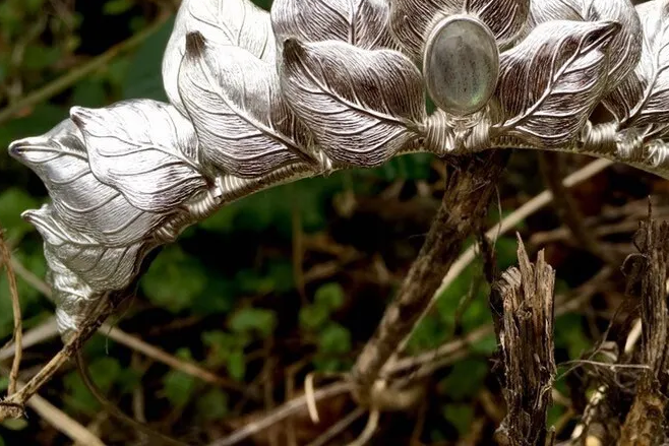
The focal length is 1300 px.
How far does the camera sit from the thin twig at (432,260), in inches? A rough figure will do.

About 11 inches from the camera.

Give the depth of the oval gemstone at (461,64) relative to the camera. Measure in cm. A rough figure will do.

Looks like 24 centimeters.

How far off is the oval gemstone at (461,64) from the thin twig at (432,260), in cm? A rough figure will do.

6 centimeters or so.

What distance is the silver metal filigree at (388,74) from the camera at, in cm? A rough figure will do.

Close to 24 centimeters.

